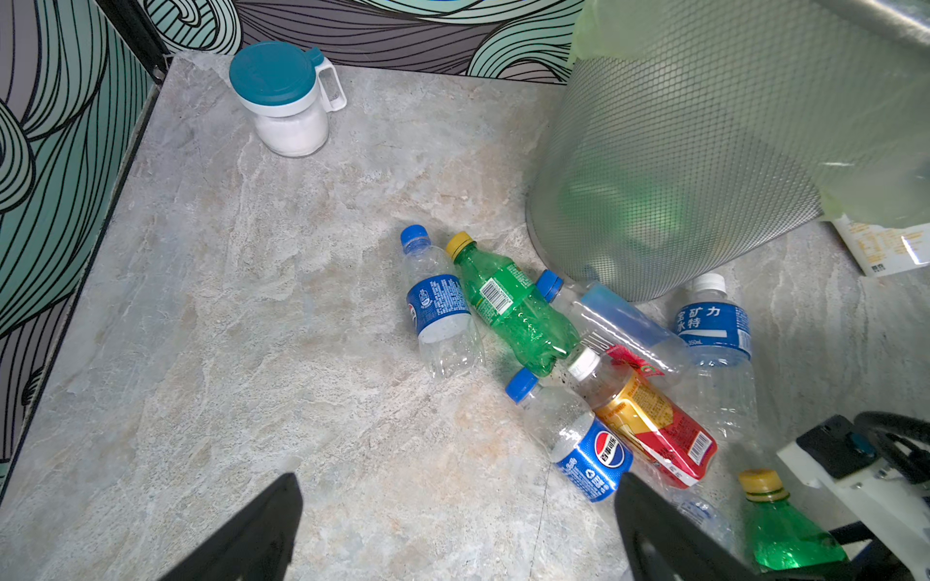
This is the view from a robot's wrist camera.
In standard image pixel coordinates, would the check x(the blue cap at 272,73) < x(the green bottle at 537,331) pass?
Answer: yes
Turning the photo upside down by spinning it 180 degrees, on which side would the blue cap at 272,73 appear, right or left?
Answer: right
